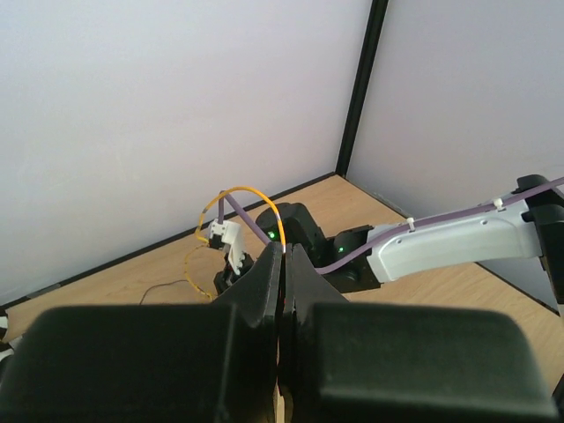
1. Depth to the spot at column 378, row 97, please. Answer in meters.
0.961 m.
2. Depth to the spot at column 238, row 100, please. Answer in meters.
0.755 m.
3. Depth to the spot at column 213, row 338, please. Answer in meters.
0.032 m.
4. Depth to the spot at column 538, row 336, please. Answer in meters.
0.685 m.
